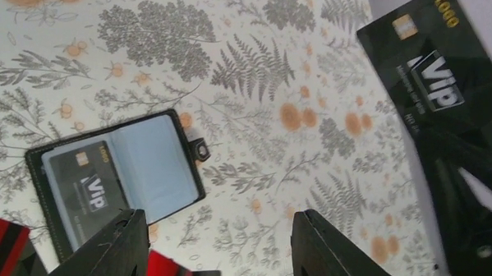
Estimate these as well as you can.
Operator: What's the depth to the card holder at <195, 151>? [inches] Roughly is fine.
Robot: 14 inches
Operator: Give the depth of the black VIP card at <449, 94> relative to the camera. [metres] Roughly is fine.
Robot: 0.18 metres
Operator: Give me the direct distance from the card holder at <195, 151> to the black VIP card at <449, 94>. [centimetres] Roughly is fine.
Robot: 24 centimetres
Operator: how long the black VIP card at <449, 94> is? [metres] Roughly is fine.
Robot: 0.08 metres
